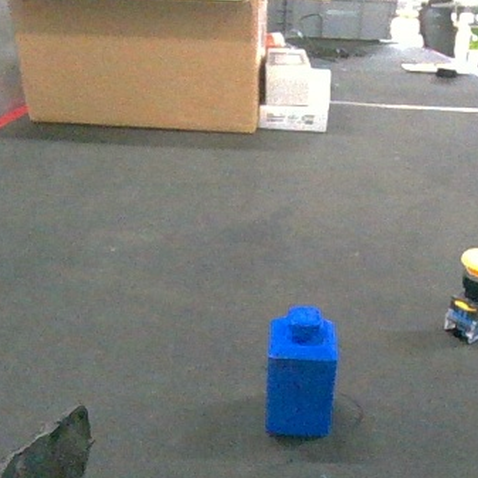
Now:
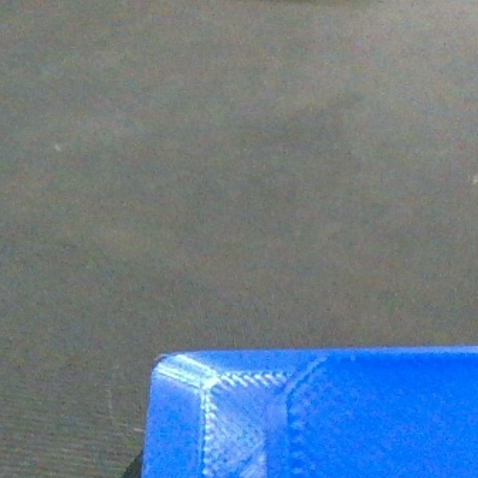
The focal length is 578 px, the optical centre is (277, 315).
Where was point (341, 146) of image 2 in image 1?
[279, 240]
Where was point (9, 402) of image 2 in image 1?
[123, 361]
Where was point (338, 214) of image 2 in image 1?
[278, 275]
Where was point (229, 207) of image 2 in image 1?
[217, 275]
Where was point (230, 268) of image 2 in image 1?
[221, 303]
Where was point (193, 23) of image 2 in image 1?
[178, 168]
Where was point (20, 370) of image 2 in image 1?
[125, 349]
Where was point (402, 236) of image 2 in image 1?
[313, 284]
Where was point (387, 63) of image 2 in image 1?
[308, 188]
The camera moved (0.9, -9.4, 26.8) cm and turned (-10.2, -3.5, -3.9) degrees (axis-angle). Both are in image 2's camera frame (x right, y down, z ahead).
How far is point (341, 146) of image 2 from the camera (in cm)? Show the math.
Same point in image 1: (279, 240)
Lens distortion: small
Corrected for the turn = (279, 240) rotated by (10.2, 3.5, 3.9) degrees = (324, 133)
Shift in x = 324 − 341 = -17 px
Pixels from centre = 324 − 277 = 47 px
Depth = (focal length × move right − pixels from centre × move ahead) / shift = (578 × 0.9 − 47 × 26.8) / (-17) = (520.2 − 1259.6) / (-17) = -739.4 / (-17) = 43.5 cm
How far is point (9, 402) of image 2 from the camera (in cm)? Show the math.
Same point in image 1: (123, 361)
Lens distortion: small
Corrected for the turn = (123, 361) rotated by (10.2, 3.5, 3.9) degrees = (161, 249)
Shift in y = 249 − 402 = -153 px
Pixels from centre = 249 − 315 = -66 px
Depth = (focal length × move down − pixels from centre × move ahead) / shift = (578 × (-9.4) − (-66) × 26.8) / (-153) = (-5433.2 − (-1768.8)) / (-153) = -3664.4 / (-153) = 24.0 cm
